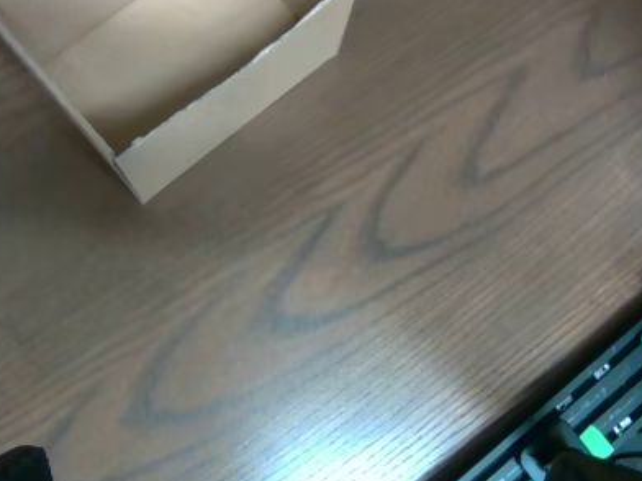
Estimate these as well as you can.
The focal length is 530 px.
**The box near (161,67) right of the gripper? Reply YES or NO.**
NO

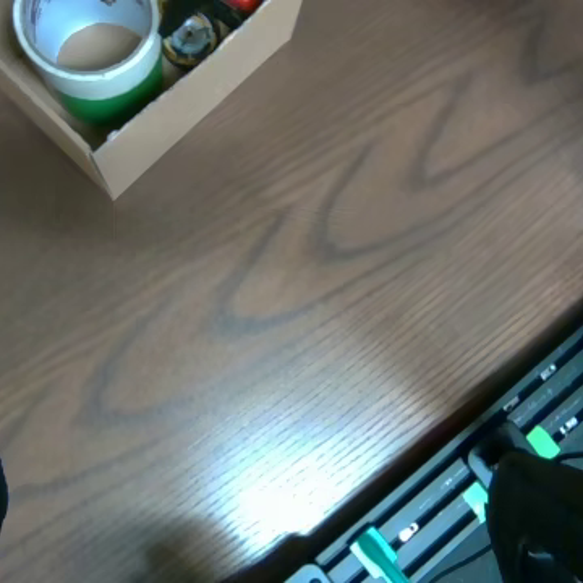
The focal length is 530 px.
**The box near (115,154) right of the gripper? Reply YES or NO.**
NO

